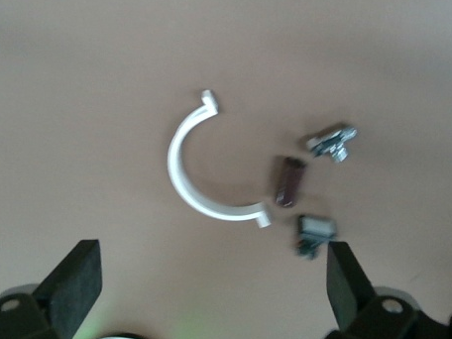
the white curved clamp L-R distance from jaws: Left 38 mm.
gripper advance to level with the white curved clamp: 347 mm.
